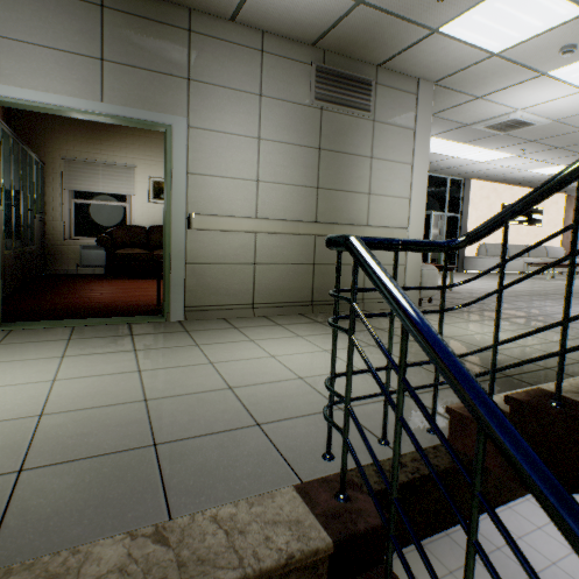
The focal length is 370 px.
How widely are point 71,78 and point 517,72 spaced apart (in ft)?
17.5

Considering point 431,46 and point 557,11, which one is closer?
point 557,11

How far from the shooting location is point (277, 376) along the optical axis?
263 cm

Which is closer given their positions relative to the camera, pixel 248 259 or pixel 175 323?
pixel 175 323

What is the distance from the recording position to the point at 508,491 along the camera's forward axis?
6.16 feet

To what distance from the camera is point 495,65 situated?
462 centimetres

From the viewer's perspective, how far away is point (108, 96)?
359 centimetres

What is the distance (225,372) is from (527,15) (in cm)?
447

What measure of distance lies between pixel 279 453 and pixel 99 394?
47.4 inches

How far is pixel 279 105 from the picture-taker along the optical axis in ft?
14.2

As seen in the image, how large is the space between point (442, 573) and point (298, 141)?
19.9ft

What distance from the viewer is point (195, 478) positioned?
152 cm

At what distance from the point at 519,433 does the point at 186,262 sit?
3763 mm

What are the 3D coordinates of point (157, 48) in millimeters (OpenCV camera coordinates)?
(-1340, -2461, 3702)

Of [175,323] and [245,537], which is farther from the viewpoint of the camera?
[175,323]

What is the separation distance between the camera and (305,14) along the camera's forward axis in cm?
374

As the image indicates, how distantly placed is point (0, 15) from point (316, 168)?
332 centimetres

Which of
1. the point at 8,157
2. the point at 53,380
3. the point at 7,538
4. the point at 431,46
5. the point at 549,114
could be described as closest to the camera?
the point at 7,538

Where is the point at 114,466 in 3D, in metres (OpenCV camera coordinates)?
(-0.72, 0.72, 1.58)

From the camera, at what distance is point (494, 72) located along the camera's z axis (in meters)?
4.81

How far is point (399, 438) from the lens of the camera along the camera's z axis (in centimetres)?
114

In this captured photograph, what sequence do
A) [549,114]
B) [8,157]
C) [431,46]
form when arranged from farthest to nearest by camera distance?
1. [549,114]
2. [8,157]
3. [431,46]

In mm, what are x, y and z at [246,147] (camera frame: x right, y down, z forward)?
(-496, -1646, 4233)
